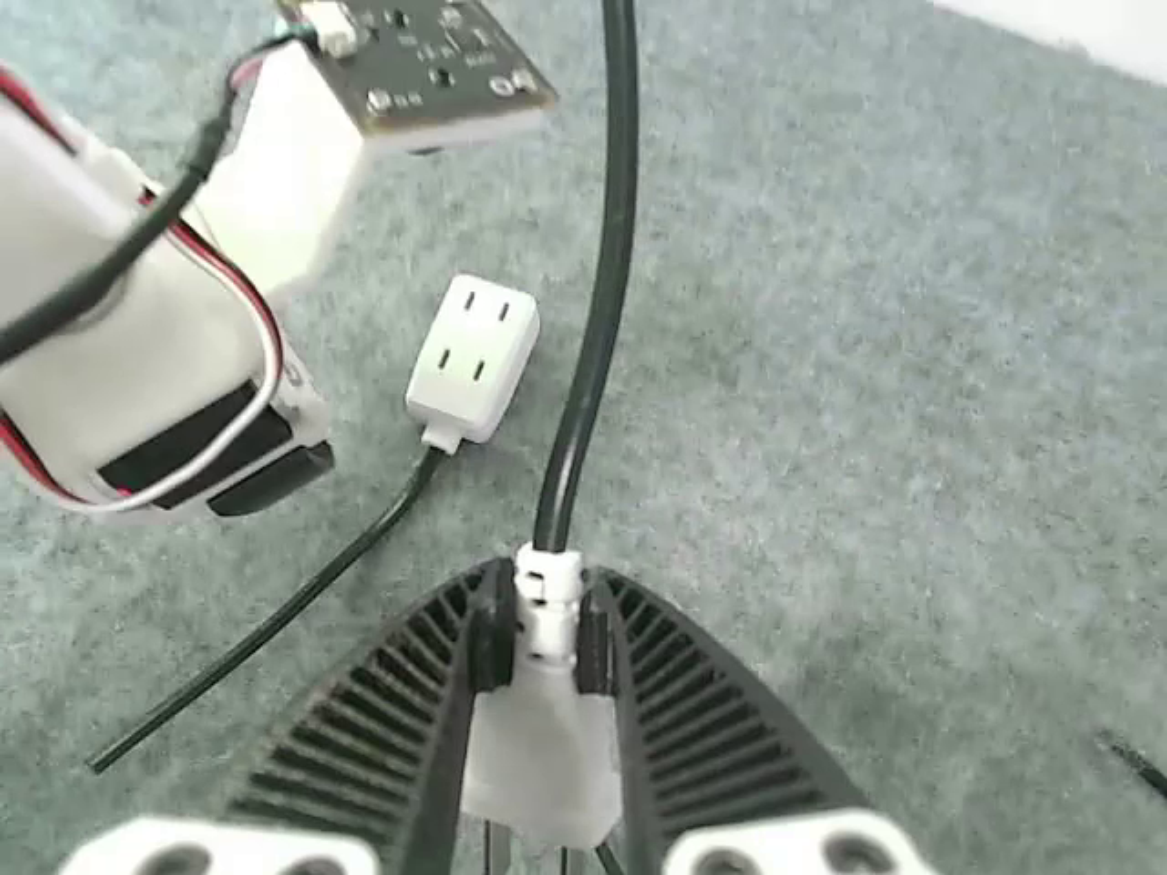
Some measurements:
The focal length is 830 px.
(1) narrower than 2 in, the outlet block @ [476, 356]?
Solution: yes
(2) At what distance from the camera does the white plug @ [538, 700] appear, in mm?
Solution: Estimated at 130 mm.
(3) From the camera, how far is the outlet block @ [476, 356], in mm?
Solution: I'd estimate 273 mm.
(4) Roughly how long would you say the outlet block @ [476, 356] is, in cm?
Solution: Approximately 6.0 cm.
